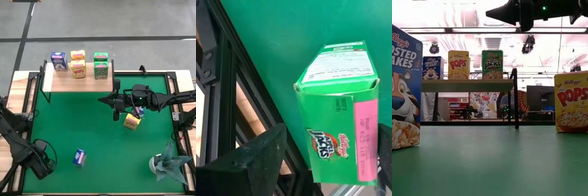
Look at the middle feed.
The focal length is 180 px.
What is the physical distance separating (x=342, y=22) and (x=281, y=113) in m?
0.14

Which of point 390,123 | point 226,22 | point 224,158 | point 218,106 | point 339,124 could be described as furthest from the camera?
point 390,123

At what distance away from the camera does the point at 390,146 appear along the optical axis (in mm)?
81

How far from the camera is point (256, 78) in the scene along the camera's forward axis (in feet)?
0.69

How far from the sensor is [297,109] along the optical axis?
0.23 meters

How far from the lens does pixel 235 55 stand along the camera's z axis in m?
0.18

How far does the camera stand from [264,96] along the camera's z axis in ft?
0.71

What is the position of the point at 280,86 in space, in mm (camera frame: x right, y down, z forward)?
(-16, -15, 224)

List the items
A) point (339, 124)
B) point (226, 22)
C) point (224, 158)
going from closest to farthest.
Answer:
point (224, 158) < point (339, 124) < point (226, 22)

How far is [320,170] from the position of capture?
10.8 centimetres

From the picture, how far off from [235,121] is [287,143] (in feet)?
0.35

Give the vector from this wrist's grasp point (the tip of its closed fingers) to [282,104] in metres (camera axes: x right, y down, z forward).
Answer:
(-0.037, -0.012, 0.129)

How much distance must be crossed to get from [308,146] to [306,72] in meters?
0.04

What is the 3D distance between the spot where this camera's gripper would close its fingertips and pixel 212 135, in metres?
0.09

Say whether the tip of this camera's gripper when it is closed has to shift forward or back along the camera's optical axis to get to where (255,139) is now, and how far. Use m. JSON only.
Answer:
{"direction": "back", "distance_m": 0.023}

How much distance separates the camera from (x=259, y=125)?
0.24m

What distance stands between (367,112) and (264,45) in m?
0.15

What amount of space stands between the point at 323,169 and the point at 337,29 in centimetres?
13.8

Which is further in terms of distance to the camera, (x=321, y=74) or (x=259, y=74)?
(x=259, y=74)

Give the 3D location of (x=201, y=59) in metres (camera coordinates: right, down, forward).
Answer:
(-0.096, -0.041, 0.197)

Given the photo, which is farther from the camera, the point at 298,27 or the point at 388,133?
the point at 298,27

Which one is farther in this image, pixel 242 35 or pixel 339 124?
pixel 242 35

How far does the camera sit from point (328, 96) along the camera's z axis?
3.29 inches

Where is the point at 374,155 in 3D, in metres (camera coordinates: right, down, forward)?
(0.045, 0.032, 0.094)

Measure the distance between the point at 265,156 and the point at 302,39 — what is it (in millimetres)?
148

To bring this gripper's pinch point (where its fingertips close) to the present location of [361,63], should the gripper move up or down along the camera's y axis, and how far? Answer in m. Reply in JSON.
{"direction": "up", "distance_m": 0.040}

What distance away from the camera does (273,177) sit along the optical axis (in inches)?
3.34
